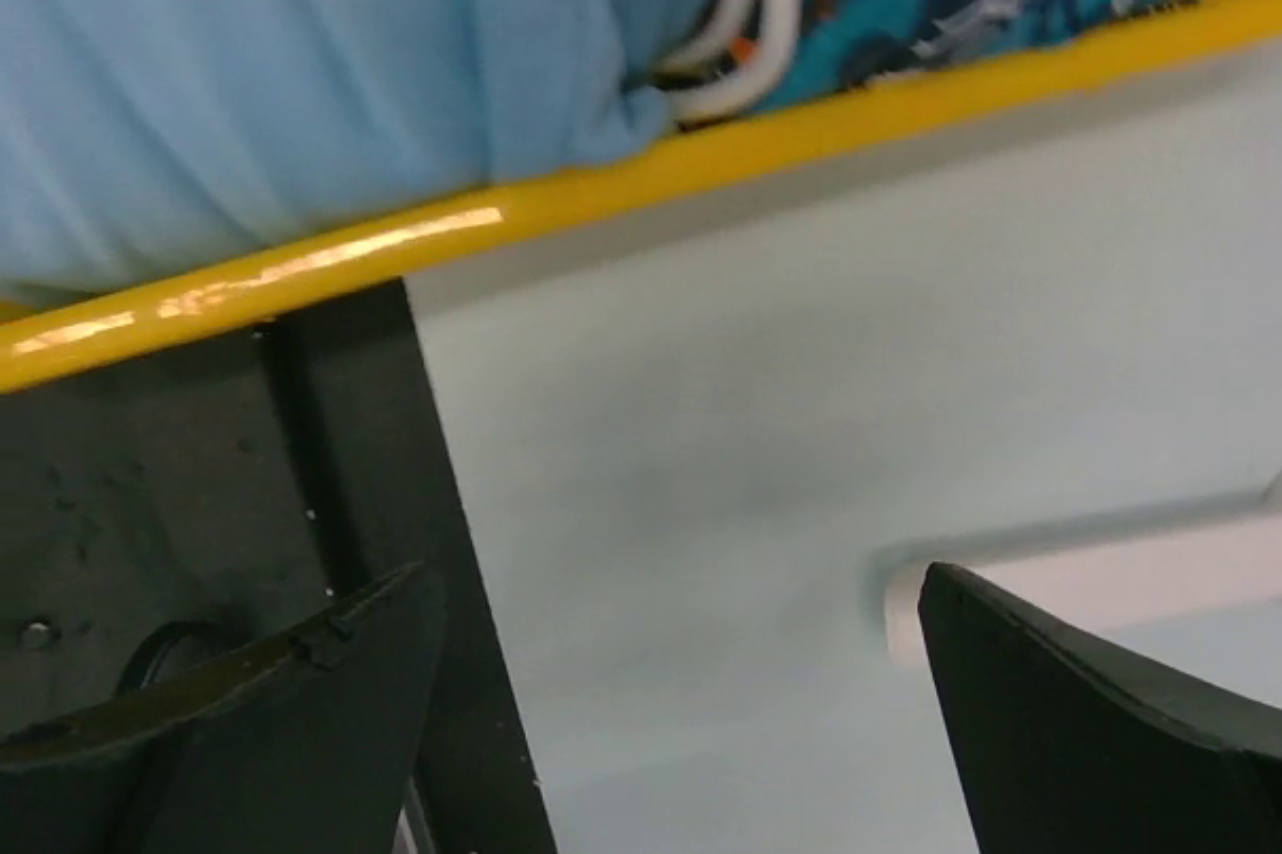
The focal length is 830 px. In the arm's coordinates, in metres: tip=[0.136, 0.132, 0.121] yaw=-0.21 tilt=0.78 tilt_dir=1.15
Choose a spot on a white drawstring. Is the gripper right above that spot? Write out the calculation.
White drawstring: pixel (759, 75)
Where the gripper would land: (610, 491)
Gap right in the picture: about 0.023 m
Gap up in the picture: about 0.098 m
Picture right, in the arm's axes = (cos(yaw), sin(yaw)) = (cos(-0.21), sin(-0.21)) = (0.978, -0.208)
Picture up, in the arm's axes = (-sin(yaw), cos(yaw)) = (0.208, 0.978)
Move = gap right * picture right + gap up * picture up = 0.023 * (0.978, -0.208) + 0.098 * (0.208, 0.978) = (0.043, 0.091) m
New position = tip + move = (0.136, 0.132) + (0.043, 0.091) = (0.179, 0.223) m
Distance to move = sqrt(0.043^2 + 0.091^2) = 0.101 m
Lined up (within 0.02 m)? 0.101 >= 0.02, so no
